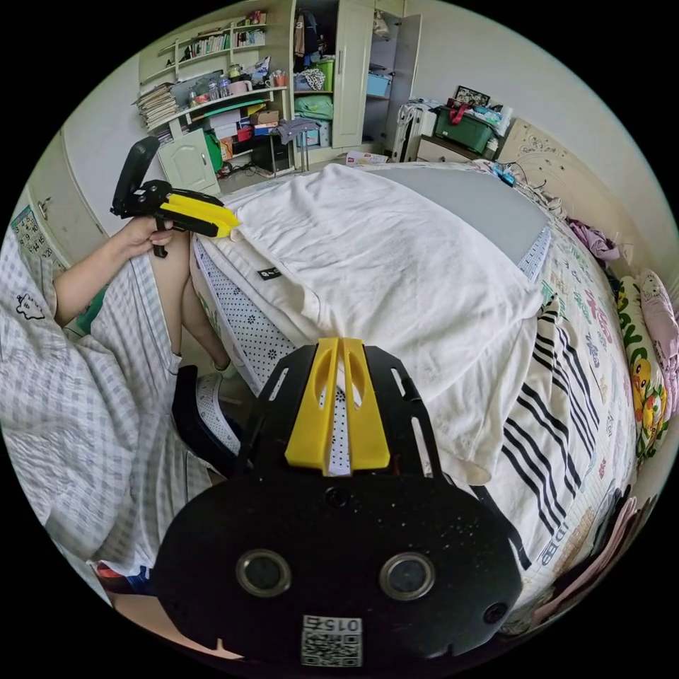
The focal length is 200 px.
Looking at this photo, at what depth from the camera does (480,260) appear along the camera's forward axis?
0.320 metres

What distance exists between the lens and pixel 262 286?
0.878 ft

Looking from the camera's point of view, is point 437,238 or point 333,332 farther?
point 437,238

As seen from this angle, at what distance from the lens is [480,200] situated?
20.26 inches

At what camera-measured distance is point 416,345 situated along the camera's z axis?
0.242 metres

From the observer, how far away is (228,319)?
27.6 cm

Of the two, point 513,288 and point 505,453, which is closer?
point 505,453

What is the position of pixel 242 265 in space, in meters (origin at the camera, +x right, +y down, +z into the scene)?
(-0.158, -0.129, 0.286)

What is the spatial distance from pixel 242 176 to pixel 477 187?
265.4 centimetres

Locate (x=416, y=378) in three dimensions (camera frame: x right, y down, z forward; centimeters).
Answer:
(9.0, 3.8, 22.3)

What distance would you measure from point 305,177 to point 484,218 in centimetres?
53.7

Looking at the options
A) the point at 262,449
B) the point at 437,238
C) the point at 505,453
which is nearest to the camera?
the point at 262,449

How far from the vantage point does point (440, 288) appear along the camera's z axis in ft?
0.940

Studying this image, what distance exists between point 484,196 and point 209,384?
121.2cm

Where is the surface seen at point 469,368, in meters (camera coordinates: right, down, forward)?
(0.174, 0.031, 0.234)

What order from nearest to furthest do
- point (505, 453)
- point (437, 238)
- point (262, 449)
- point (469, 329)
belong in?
point (262, 449), point (505, 453), point (469, 329), point (437, 238)

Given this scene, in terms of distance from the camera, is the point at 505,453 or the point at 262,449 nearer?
the point at 262,449

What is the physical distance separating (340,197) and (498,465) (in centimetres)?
57.3

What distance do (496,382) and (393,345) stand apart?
0.521ft

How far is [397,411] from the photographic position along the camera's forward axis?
0.245 ft

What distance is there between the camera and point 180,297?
1.405 ft

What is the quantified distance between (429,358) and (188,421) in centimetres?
54.2

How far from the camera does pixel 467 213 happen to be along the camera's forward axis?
16.92 inches
